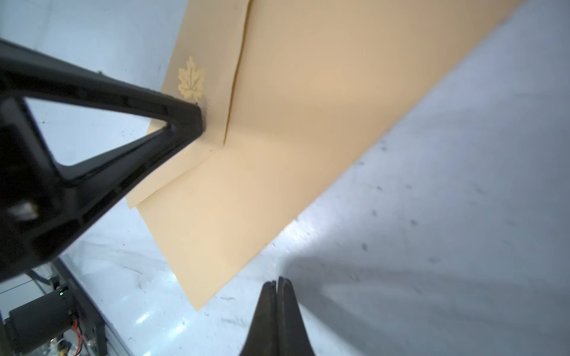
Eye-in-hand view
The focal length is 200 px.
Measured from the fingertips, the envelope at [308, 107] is 7.9 centimeters away.
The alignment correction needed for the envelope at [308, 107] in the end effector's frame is 1.1 centimeters to the right and 7.5 centimeters up.
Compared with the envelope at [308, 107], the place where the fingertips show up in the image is lower.
